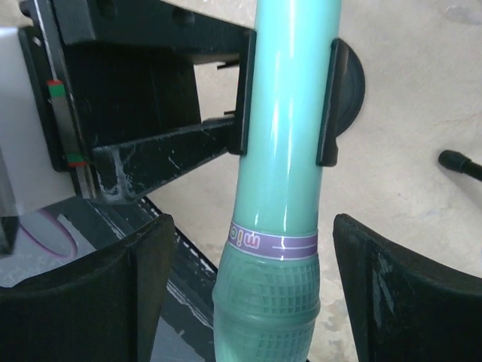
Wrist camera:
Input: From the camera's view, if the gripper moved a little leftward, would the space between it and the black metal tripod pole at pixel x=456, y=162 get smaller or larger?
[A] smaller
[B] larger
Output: B
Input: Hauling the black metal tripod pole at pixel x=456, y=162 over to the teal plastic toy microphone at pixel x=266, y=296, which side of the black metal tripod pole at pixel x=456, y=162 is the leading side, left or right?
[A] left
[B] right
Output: A
